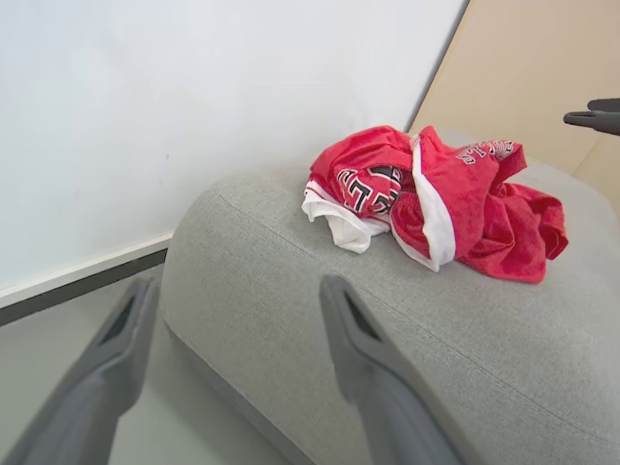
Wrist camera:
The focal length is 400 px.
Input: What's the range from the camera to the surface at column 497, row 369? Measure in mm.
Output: It's 391mm away.
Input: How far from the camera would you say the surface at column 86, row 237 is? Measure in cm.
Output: It's 63.8cm away.
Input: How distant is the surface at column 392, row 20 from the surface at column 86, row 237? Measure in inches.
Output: I get 38.6in.
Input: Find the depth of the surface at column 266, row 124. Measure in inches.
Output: It's roughly 36.2in from the lens.
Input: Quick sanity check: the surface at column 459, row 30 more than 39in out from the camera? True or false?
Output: True
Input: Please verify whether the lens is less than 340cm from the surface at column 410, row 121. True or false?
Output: True
